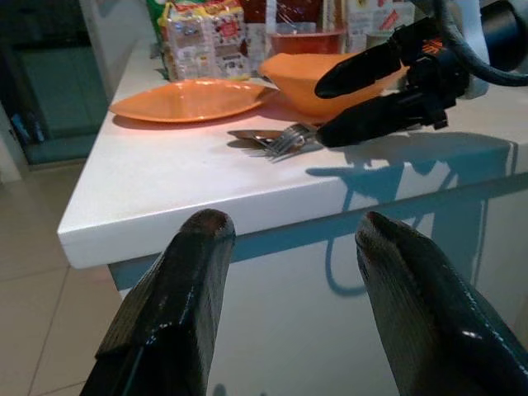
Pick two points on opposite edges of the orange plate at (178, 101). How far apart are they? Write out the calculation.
Real span ≈ 22.2 cm
Edges: (109, 108), (275, 93)
Span in pixels = √((275 − 109)² + (108 − 93)²) = 167 px
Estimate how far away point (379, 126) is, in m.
0.23
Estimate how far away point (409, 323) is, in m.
0.07
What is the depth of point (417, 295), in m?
0.07
